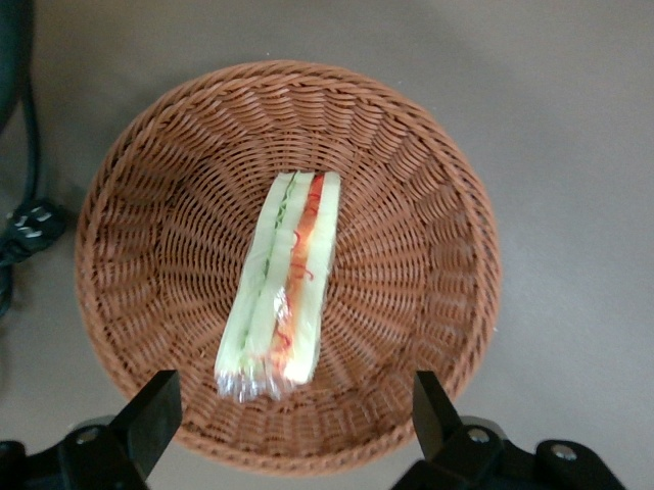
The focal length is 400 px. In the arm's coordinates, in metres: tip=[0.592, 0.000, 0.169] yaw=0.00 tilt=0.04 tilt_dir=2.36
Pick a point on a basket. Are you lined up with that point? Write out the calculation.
Basket: at (409, 204)
Where the gripper would land: (309, 335)
Offset right in the picture ≈ 0.070 m
Offset up in the picture ≈ 0.067 m
Picture right, in the arm's axes = (cos(yaw), sin(yaw)) = (cos(0.00), sin(0.00)) = (1.000, 0.000)
Picture up, in the arm's axes = (-sin(yaw), cos(yaw)) = (0.000, 1.000)
Move = offset right * picture right + offset up * picture up = 0.070 * (1.000, 0.000) + 0.067 * (0.000, 1.000) = (0.070, 0.067) m
Goal = tip + move = (0.592, 0.000) + (0.070, 0.067) = (0.662, 0.067) m
Length of the move = sqrt(0.070^2 + 0.067^2) = 0.097 m
Lined up (within 0.02 m)? 0.097 >= 0.02, so no
